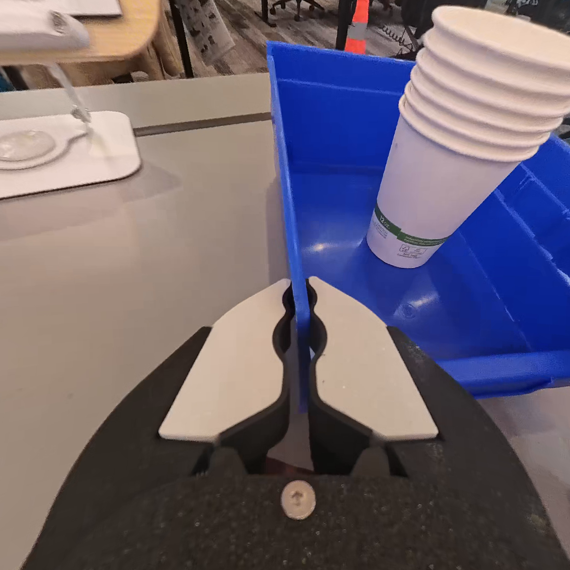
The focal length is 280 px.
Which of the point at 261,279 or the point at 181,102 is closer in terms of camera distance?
the point at 261,279

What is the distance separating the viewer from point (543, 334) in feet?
0.639

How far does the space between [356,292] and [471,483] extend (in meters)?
0.179

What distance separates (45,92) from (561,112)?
0.615 m

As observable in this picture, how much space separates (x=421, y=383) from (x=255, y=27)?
4444mm

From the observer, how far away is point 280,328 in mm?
96

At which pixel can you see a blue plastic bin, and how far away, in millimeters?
(441, 311), 218 millimeters

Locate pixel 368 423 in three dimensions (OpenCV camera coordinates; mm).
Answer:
(20, 32, 62)

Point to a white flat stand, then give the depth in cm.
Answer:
(48,157), 34.4 cm

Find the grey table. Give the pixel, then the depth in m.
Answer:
(110,274), 0.253 m

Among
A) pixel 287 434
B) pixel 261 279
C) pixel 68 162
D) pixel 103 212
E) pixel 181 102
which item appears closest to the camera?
pixel 287 434

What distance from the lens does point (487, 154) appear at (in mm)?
150

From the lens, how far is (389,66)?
0.882 ft

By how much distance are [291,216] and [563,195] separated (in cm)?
20.0

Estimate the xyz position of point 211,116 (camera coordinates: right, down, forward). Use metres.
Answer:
(-0.103, -0.242, 0.440)

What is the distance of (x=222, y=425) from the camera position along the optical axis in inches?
2.53

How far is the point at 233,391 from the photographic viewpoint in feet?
0.238

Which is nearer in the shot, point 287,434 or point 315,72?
point 287,434

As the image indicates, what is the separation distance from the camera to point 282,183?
0.154m

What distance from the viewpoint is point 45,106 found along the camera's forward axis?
1.421 ft
